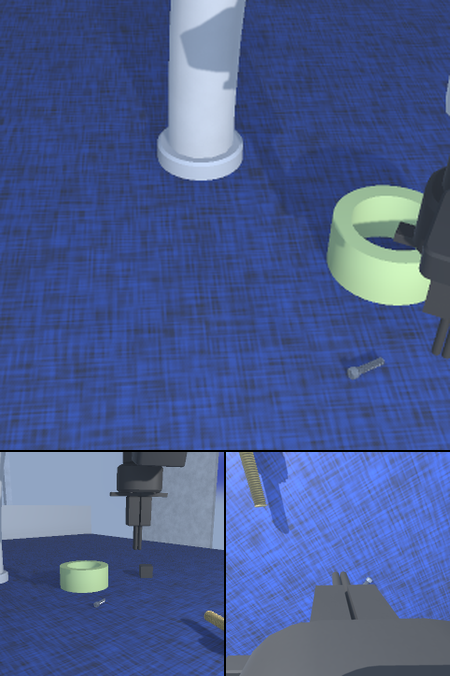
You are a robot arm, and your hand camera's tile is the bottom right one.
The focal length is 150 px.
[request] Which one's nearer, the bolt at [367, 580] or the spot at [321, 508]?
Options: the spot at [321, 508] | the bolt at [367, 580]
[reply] the spot at [321, 508]
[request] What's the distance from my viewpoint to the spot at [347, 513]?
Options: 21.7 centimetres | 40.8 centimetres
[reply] 21.7 centimetres
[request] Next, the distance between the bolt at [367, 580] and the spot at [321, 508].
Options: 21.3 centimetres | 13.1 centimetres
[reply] 13.1 centimetres
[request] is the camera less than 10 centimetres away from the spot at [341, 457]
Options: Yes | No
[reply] No
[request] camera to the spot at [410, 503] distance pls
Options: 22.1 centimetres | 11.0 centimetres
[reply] 22.1 centimetres
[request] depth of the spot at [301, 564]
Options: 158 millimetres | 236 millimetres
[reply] 236 millimetres
